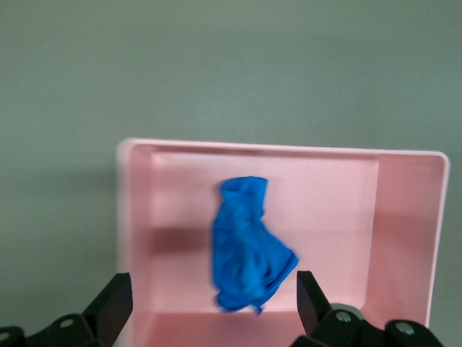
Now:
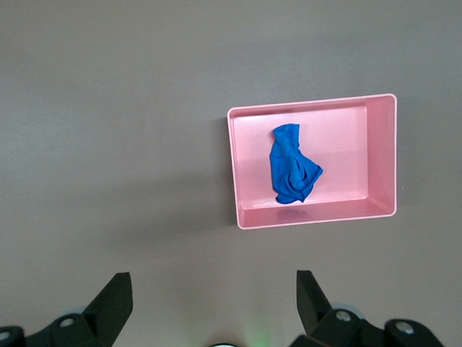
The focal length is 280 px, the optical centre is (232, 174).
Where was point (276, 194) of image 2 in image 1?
[217, 292]
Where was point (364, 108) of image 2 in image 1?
[376, 163]
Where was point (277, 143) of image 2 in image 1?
[226, 209]
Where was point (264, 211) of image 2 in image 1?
[190, 320]
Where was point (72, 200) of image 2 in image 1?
out of view
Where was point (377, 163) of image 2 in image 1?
[390, 260]
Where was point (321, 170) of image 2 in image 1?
[296, 260]
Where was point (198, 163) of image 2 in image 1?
[82, 225]
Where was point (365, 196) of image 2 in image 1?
[361, 305]
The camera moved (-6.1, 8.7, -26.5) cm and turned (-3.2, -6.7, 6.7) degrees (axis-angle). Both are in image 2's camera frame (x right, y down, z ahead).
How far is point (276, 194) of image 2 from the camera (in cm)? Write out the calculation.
Match in image 1: (217, 292)
Lens distortion: small
Without the rotation = (217, 292) rotated by (3.2, 6.7, -6.7) degrees = (262, 273)
Disparity in y = 273 - 194 = 79 px
Pixels from centre = 273 - 174 = 99 px
Depth = (focal length × move down - pixels from centre × move ahead) / disparity = (280 × 8.7 - 99 × (-26.5)) / 79 = (2436 - (-2623.5)) / 79 = 5059.5 / 79 = 64.0 cm
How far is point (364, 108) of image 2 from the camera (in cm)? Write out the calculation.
Match in image 1: (376, 163)
Lens distortion: small
Without the rotation = (376, 163) rotated by (3.2, 6.7, -6.7) degrees = (418, 126)
Disparity in x = 418 - 364 = 54 px
Pixels from centre = 418 - 232 = 186 px
Depth = (focal length × move right - pixels from centre × move ahead) / disparity = (280 × (-6.1) - 186 × (-26.5)) / 54 = (-1708 - (-4929)) / 54 = 3221 / 54 = 59.6 cm
